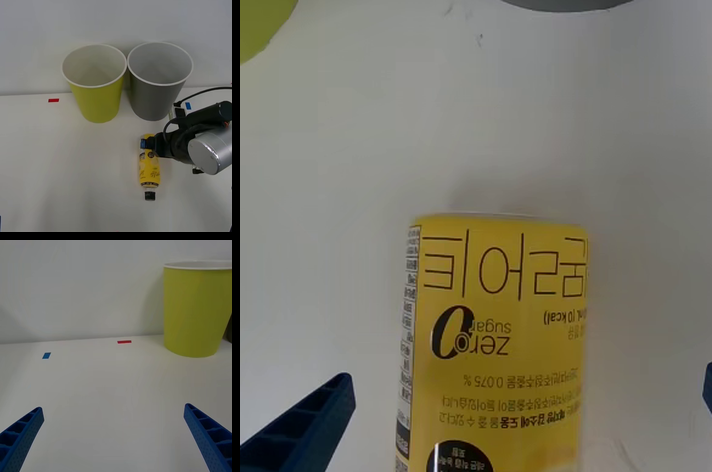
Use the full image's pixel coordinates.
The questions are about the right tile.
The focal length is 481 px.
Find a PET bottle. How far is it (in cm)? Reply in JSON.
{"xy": [489, 426], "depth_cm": 14.0}
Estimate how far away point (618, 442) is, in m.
0.191
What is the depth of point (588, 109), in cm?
20.0
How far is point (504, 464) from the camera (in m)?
0.140
